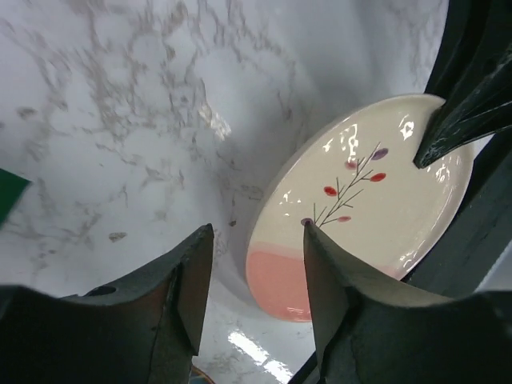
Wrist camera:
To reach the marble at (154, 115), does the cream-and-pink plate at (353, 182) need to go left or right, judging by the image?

left

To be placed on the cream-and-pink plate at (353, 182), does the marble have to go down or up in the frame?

down

